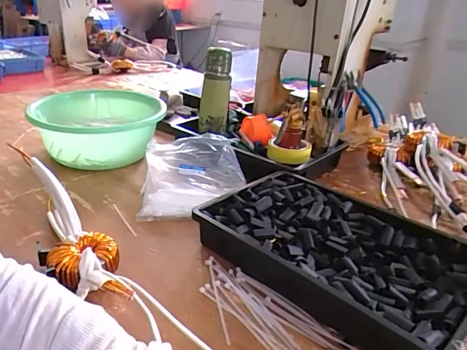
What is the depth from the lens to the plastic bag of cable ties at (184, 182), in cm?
77.4
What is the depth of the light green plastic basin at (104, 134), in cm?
93.5
